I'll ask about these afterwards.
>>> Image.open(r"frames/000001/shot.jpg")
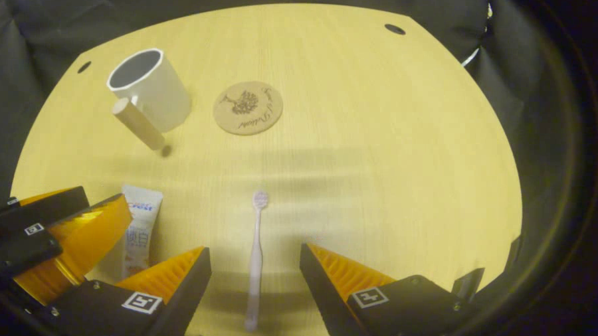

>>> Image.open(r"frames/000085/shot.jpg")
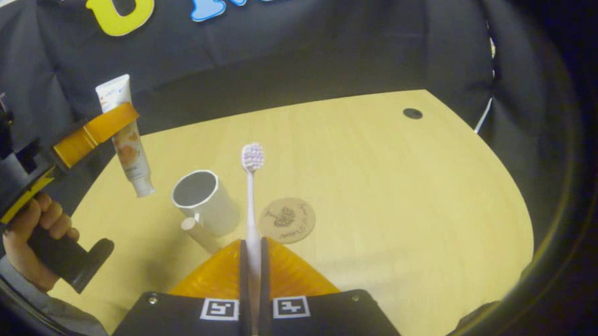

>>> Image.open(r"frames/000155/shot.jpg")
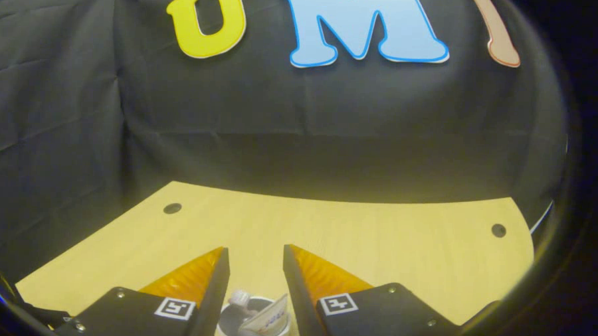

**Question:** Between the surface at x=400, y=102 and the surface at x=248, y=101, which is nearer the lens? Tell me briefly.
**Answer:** The surface at x=400, y=102 is closest.

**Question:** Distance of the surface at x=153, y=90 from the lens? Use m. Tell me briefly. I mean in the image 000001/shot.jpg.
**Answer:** Somewhere near 0.172 m.

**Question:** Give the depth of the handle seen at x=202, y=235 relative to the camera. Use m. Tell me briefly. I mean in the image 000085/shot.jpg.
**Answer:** 0.231 m or so.

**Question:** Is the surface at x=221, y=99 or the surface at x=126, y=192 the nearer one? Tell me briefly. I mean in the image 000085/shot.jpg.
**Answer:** The surface at x=126, y=192.

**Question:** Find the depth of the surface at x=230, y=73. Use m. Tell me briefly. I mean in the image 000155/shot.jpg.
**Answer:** I'd say 0.479 m.

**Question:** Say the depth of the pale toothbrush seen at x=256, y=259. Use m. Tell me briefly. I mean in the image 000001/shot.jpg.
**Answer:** Somewhere near 0.189 m.

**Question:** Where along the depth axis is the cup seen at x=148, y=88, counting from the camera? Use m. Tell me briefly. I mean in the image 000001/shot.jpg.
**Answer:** Somewhere near 0.164 m.

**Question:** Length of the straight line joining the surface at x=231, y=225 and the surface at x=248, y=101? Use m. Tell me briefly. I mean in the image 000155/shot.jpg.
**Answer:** It's about 0.343 m.

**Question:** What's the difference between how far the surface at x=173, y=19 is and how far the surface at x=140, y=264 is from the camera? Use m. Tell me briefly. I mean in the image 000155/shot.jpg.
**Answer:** That's about 0.142 m.

